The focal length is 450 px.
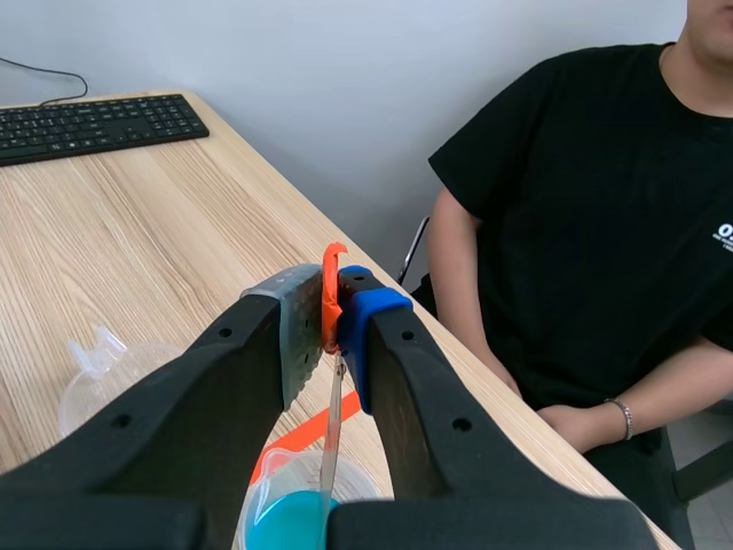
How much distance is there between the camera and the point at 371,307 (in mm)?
102

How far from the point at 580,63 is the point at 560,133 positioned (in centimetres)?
9.7

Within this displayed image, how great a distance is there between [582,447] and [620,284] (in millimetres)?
231

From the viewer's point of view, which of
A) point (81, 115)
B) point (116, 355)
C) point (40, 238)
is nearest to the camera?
point (116, 355)

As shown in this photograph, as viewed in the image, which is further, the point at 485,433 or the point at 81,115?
the point at 81,115

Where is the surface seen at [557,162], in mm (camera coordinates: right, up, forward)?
(247, 149, 601)

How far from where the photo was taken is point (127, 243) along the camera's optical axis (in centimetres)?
51.9

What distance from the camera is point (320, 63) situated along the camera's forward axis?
76.3cm

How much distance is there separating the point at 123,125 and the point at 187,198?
18.1 cm

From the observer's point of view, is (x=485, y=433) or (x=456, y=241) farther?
(x=456, y=241)

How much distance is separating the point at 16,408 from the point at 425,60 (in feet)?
2.37

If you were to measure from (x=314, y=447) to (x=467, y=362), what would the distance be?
0.668ft

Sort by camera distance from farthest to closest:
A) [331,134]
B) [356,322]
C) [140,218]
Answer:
[331,134]
[140,218]
[356,322]

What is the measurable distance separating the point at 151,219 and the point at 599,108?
1.922 ft

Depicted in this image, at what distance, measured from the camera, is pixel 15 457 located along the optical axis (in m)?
0.34

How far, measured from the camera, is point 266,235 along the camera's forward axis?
1.918 ft

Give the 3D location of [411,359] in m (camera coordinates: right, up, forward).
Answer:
(0.007, -0.016, 0.082)

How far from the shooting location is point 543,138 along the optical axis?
2.004 ft

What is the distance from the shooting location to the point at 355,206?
96.1 centimetres

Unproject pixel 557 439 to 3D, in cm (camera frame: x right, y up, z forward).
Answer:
(19.3, -17.5, 46.8)

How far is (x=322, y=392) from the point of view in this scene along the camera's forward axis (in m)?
0.44

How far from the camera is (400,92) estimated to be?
793 millimetres

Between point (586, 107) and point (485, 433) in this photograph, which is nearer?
point (485, 433)
